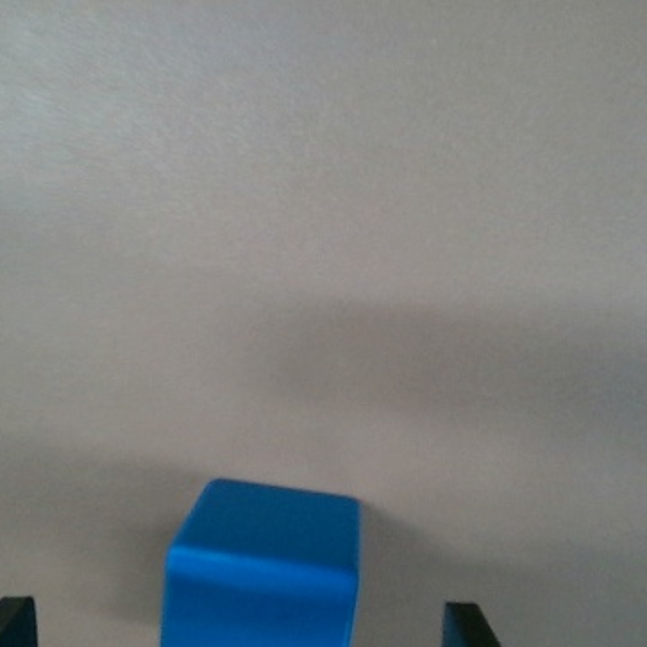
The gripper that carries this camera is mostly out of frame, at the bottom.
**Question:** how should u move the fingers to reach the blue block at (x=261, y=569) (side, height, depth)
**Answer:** About 4 millimeters to the right, 11 millimeters up and 3 millimeters forward.

